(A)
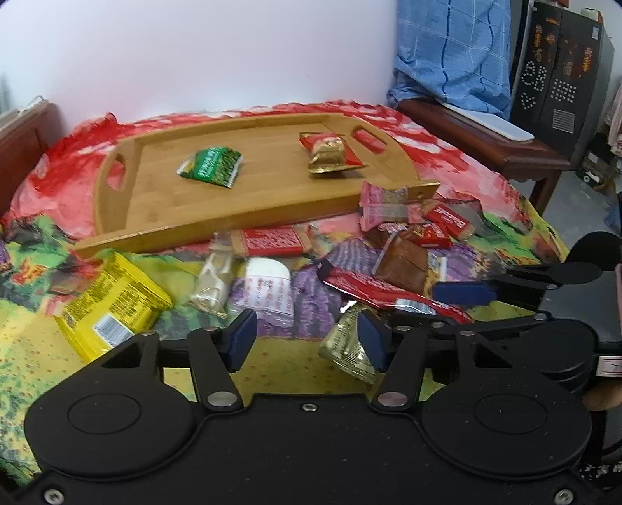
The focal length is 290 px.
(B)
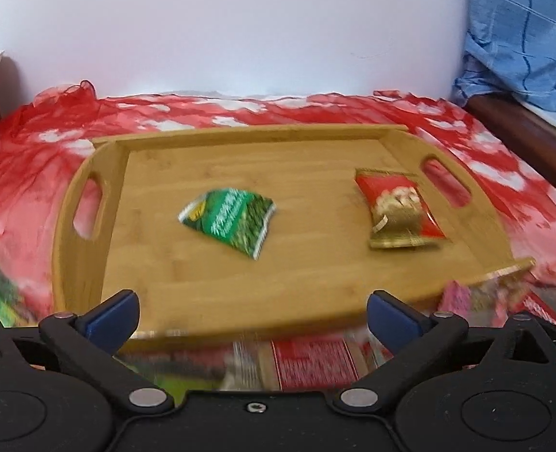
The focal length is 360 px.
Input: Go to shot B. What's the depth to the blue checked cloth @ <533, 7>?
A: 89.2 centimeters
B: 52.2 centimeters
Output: B
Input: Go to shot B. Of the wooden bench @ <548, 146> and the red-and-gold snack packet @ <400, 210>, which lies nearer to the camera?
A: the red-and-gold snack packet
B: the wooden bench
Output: A
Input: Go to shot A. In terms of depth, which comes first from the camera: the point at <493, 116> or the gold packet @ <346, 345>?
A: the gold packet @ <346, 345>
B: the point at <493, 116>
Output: A
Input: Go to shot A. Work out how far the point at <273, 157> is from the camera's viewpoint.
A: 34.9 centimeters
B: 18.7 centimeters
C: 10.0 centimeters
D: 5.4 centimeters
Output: A
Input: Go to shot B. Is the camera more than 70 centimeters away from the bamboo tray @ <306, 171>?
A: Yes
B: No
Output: B
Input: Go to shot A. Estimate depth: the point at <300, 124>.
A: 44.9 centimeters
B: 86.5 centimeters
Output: A
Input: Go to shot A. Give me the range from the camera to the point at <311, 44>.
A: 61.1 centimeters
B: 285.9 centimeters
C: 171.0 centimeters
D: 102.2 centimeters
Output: A
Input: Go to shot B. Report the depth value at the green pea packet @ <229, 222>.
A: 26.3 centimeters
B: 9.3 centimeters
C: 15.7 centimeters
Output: A
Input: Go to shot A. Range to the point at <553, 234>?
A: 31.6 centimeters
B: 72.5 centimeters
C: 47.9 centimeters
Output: A
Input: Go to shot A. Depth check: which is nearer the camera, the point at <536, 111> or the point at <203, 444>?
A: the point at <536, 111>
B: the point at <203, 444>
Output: B
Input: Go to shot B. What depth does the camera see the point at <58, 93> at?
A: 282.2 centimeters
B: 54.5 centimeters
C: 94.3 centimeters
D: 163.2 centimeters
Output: B
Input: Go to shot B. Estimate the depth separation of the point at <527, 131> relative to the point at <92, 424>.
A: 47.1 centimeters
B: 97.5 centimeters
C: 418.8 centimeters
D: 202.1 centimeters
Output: A
